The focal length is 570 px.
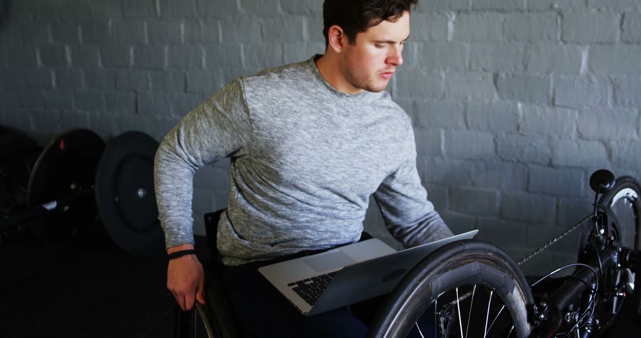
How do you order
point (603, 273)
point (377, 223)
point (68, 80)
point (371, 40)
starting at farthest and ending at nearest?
point (68, 80), point (377, 223), point (603, 273), point (371, 40)

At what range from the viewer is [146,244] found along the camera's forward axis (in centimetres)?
268

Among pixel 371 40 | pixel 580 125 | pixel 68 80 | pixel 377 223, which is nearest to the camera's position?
pixel 371 40

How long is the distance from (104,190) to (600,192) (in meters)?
1.96

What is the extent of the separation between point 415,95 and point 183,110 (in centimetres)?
115

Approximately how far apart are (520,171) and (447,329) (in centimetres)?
134

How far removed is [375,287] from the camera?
43.9 inches

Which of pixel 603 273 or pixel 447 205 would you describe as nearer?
pixel 603 273

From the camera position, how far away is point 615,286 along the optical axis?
5.15ft

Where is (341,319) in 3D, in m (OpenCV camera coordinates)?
(0.04, 0.30, 1.13)

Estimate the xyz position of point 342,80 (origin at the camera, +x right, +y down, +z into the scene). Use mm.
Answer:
(53, -211, 1367)

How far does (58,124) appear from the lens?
310 centimetres

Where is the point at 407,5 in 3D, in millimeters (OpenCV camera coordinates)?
(193, -365, 1271)

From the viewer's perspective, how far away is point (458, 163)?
2260 mm

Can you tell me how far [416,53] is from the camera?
7.33 ft

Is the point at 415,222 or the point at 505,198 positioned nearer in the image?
the point at 415,222

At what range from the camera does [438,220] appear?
5.09ft

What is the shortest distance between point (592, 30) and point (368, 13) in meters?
1.08

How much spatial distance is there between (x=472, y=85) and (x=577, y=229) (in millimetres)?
679

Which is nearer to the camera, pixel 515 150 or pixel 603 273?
pixel 603 273

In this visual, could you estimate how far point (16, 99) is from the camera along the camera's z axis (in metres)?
3.16

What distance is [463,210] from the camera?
230cm

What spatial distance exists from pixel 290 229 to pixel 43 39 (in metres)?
2.29
